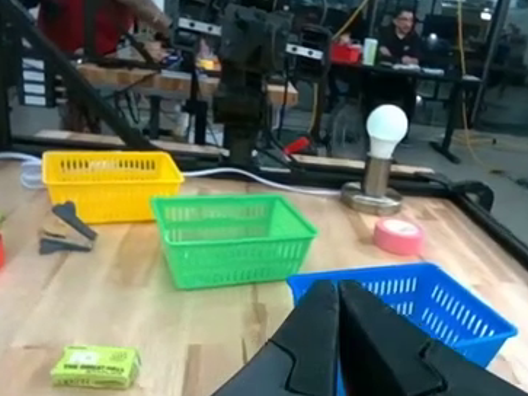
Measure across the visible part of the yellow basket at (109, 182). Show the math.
Actual span ~ 14.0 cm
Opposite edges: (47, 187), (178, 187)
Span in pixels = 178 - 47 = 131 px
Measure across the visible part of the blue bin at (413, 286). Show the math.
Actual span ~ 15.3 cm
Opposite edges: (329, 272), (514, 334)
Span in pixels = sqrt((514 - 329)**2 + (334 - 272)**2) = 195 px
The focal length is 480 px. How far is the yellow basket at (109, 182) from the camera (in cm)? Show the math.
Distance from the camera = focal length * actual span / span in pixels = 480 * 14.0 / 131 = 51.3 cm
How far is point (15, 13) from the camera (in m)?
0.652
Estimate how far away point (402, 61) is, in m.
3.730
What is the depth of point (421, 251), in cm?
61.3
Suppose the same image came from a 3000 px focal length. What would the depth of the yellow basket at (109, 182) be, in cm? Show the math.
Distance from the camera = focal length * actual span / span in pixels = 3000 * 14.0 / 131 = 320.6 cm
